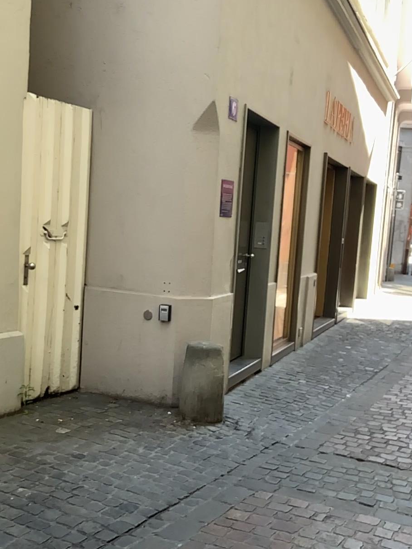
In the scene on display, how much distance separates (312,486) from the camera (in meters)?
4.02

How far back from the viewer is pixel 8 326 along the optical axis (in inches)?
193

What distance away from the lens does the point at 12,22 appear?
15.5 ft

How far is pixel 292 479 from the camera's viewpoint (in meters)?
4.11

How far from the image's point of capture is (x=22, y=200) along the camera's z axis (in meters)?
4.97

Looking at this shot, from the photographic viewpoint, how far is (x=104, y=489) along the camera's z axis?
3.74 m

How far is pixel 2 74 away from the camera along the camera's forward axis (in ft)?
15.3

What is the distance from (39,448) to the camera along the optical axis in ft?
13.9

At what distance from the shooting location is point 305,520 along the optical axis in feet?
11.5
